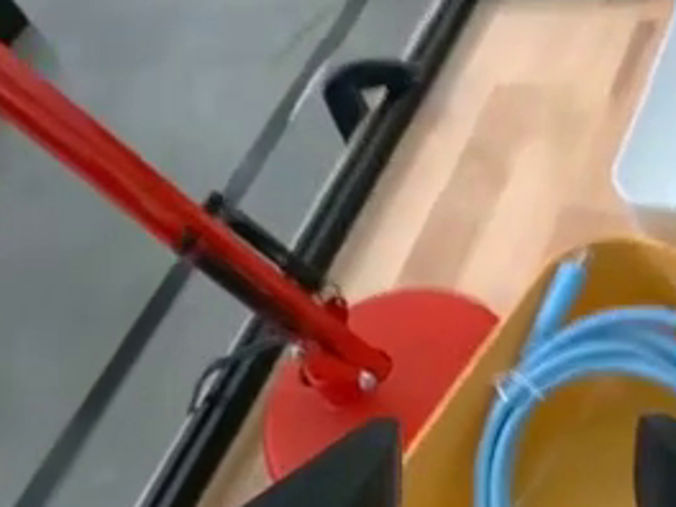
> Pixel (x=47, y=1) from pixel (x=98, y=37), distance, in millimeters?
499 millimeters
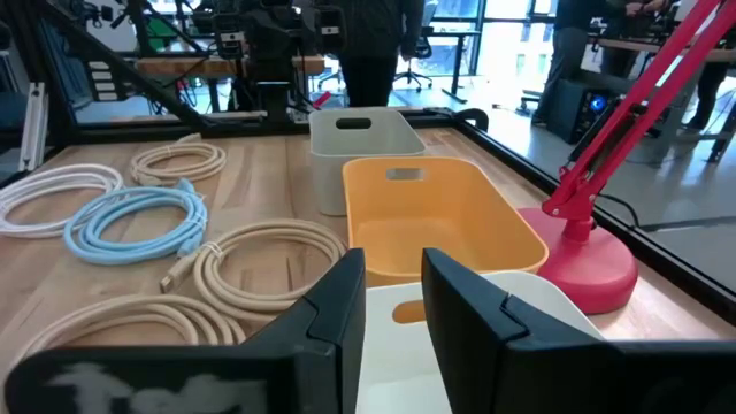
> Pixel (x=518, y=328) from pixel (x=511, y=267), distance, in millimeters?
271 millimeters
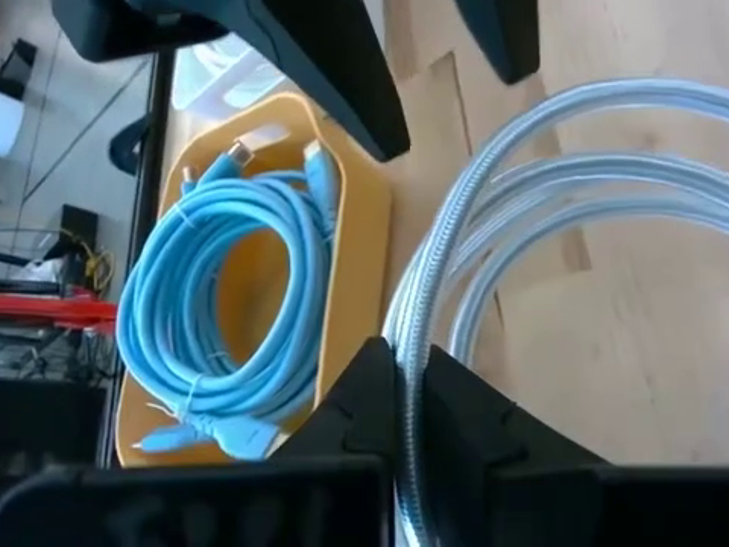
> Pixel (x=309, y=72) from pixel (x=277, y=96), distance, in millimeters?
135 millimeters
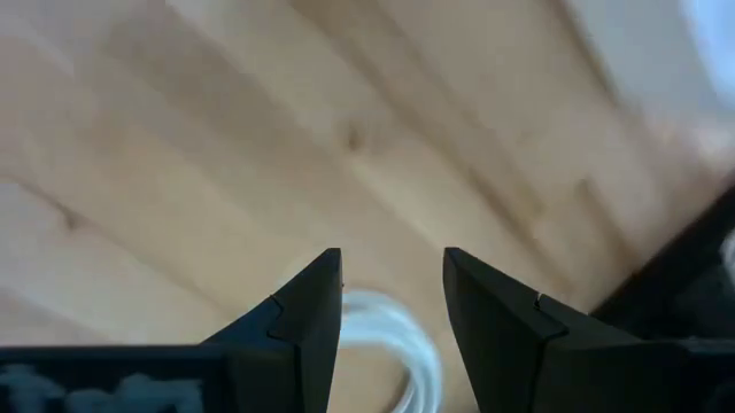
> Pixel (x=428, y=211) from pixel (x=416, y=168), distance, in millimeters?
24 millimeters
